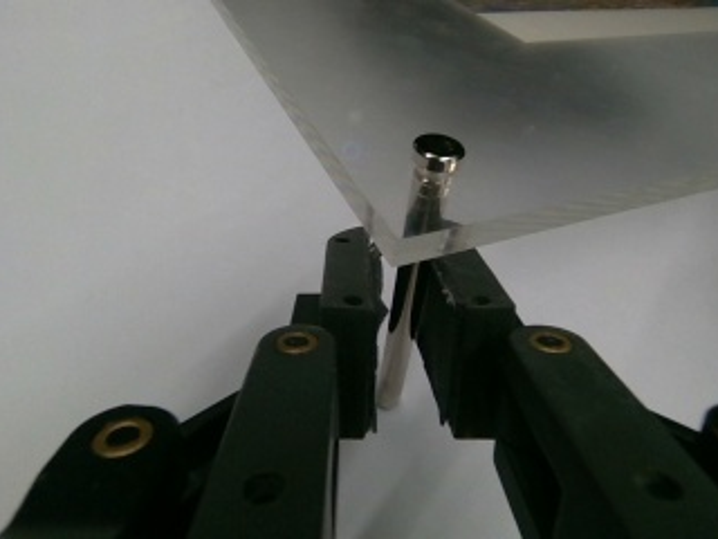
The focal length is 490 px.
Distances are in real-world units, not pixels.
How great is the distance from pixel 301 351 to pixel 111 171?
11.9cm

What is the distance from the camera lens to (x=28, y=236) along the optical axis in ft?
0.445

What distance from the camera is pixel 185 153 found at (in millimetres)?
165

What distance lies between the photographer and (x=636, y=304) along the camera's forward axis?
0.155 metres

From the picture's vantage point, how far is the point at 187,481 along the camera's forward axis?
60mm

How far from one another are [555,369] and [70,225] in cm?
13.5

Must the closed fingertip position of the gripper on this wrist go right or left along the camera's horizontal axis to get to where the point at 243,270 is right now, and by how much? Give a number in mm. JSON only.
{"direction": "left", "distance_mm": 44}

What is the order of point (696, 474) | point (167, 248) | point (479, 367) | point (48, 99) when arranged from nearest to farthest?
point (696, 474), point (479, 367), point (167, 248), point (48, 99)

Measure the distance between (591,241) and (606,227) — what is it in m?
0.012

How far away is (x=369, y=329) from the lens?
0.255ft

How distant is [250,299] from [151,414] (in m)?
0.073

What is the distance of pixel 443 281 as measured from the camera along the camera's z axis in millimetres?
84

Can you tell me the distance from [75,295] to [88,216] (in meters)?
0.028

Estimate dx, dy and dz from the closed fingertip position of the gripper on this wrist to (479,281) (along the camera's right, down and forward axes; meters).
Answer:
(0.010, 0.000, -0.028)

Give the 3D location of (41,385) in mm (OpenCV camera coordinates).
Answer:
(-73, 27, 112)

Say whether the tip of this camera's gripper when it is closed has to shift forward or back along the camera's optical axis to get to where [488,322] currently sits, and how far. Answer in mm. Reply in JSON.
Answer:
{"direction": "back", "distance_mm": 34}

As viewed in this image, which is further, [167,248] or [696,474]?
[167,248]

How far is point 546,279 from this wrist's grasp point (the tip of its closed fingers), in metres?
0.066

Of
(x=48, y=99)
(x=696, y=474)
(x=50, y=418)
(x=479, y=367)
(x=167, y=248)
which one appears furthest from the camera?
(x=48, y=99)

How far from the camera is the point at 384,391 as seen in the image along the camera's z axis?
4.63 inches

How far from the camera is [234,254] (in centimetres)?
14.2

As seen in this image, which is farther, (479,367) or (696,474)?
(479,367)

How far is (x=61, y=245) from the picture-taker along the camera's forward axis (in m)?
0.136

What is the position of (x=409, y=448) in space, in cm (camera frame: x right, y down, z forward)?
(1.2, 4.3, 11.6)

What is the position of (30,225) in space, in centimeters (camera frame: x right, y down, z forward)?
(-9.3, -1.2, 13.8)

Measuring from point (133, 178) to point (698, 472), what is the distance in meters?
0.157
